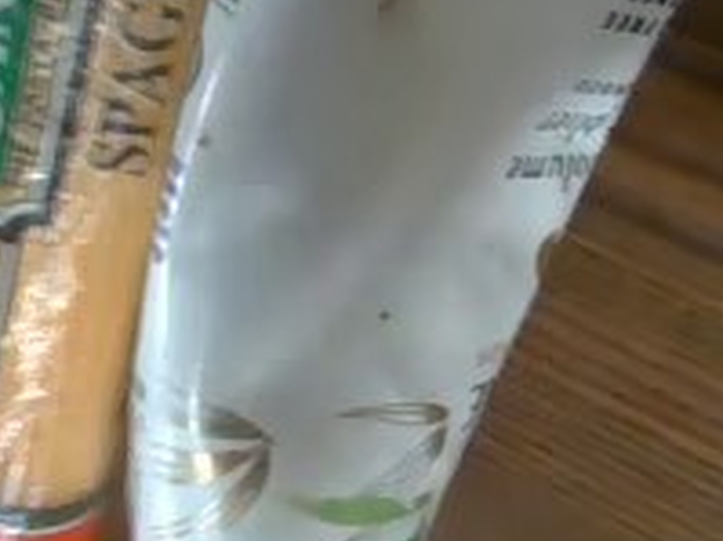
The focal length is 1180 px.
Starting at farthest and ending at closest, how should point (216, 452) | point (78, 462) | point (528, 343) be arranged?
1. point (78, 462)
2. point (528, 343)
3. point (216, 452)

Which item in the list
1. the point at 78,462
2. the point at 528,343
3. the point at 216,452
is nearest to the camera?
the point at 216,452

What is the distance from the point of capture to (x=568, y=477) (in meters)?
0.162

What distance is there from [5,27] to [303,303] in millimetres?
57

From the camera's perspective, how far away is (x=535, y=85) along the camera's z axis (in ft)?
0.399

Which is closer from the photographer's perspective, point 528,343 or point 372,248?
point 372,248

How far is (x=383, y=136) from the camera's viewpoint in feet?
0.355

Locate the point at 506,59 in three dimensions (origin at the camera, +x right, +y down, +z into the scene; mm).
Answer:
(14, -21, 115)

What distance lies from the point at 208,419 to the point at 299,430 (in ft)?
0.033

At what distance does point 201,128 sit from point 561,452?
81 mm

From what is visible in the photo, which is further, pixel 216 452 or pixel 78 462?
pixel 78 462

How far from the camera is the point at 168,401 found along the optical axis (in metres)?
0.113

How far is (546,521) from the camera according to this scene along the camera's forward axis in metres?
0.166

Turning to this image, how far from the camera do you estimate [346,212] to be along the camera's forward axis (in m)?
0.110

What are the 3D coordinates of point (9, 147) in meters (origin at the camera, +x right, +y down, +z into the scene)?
(-0.045, -0.016, 0.147)

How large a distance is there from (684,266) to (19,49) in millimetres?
85

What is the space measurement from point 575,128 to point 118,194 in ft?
0.193

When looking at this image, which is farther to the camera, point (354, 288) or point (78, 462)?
point (78, 462)

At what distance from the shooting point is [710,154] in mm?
139

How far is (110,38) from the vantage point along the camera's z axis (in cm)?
13.9

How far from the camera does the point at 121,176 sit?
15.0cm

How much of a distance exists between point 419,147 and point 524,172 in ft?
0.072

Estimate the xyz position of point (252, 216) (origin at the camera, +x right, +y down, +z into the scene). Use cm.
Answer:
(-1.0, -0.5, 10.5)
